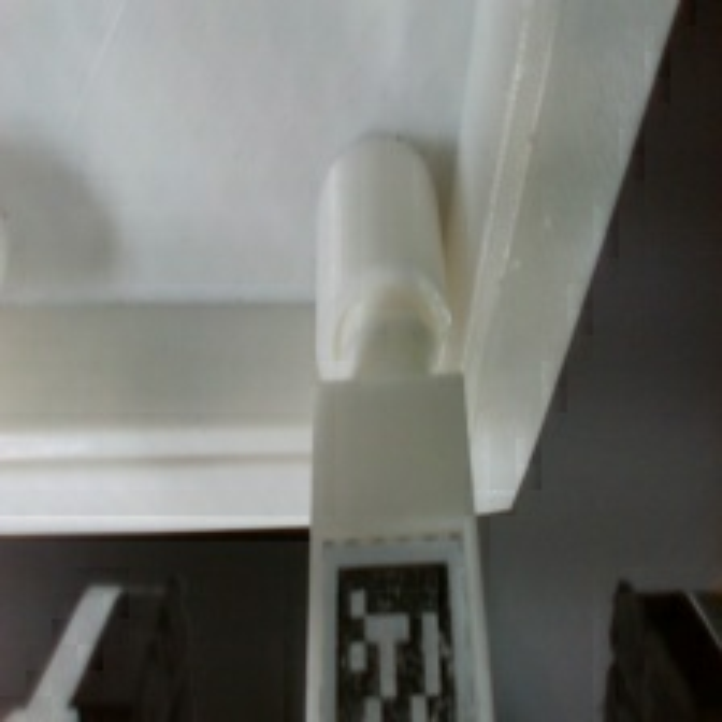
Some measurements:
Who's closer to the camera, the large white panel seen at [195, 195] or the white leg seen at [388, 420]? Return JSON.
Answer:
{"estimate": "white leg"}
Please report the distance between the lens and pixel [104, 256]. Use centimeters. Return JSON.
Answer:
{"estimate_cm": 14.1}
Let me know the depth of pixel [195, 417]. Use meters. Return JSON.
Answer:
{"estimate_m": 0.137}
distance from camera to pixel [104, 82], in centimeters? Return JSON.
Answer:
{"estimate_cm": 11.8}
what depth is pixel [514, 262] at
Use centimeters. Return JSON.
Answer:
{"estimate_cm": 11.4}
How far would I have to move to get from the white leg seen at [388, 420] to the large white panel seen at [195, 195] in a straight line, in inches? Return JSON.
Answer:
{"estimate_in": 2.6}
